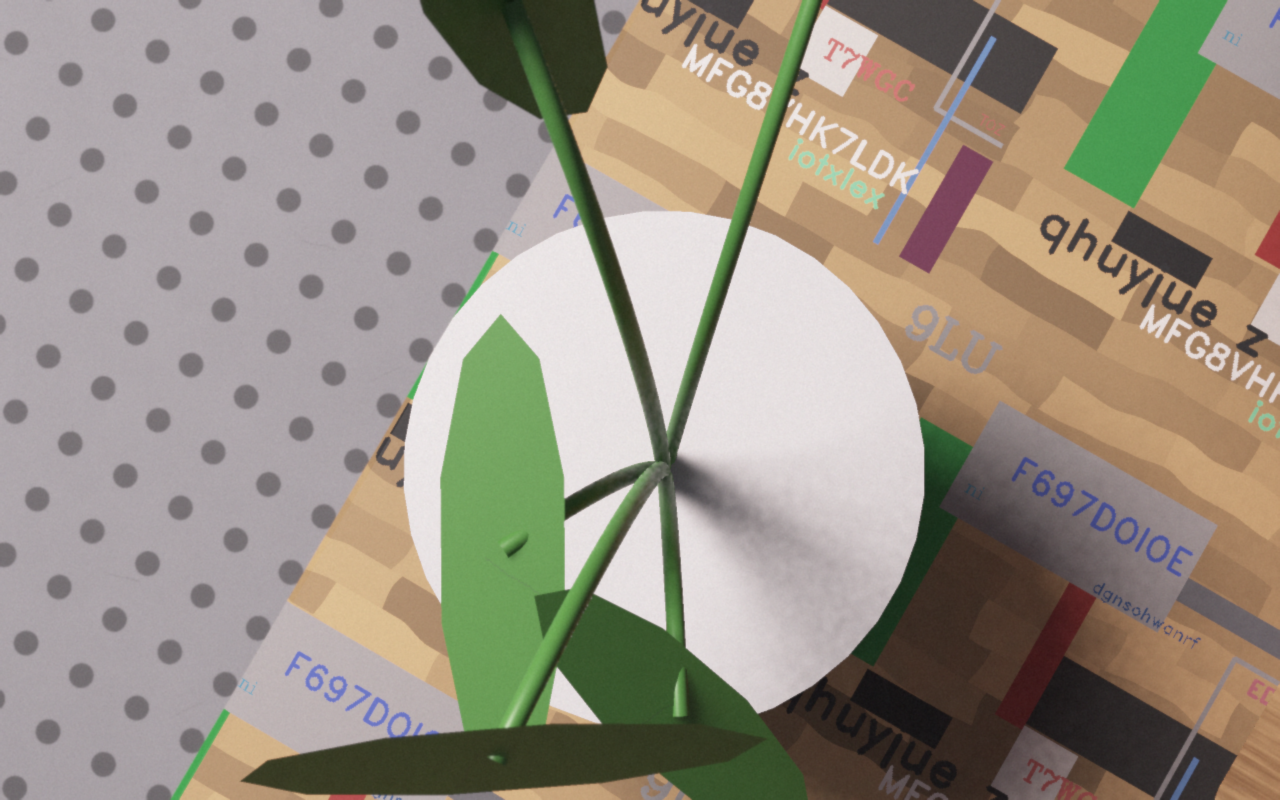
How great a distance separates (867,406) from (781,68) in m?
0.15

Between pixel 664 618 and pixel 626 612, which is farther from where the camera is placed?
pixel 664 618

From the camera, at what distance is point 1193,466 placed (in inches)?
30.24

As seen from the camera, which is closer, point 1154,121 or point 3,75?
point 1154,121

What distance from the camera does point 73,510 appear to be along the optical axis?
1.37m

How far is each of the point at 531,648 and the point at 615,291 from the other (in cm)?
8.5

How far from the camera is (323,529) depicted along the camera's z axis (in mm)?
1367

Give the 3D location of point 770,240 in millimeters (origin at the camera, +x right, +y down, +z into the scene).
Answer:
(32, -40, 657)

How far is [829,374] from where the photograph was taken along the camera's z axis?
65.4cm

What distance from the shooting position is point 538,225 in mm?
774

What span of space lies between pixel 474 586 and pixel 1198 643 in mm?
311

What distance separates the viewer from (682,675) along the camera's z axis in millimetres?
542

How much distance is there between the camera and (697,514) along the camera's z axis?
0.65m

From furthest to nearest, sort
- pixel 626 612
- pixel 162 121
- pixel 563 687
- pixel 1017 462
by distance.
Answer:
pixel 162 121
pixel 1017 462
pixel 563 687
pixel 626 612

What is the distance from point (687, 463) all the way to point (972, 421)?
0.14 m

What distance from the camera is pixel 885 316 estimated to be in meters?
0.77

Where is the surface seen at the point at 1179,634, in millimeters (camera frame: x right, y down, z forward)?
(156, 68, 764)

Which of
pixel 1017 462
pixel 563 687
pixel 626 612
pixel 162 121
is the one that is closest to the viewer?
pixel 626 612

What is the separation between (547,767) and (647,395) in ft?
0.37

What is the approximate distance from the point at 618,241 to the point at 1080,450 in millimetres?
183

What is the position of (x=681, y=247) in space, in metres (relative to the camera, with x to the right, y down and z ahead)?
(0.010, -0.038, 0.656)

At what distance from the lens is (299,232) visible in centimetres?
137.9

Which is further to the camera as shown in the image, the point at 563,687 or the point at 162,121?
the point at 162,121
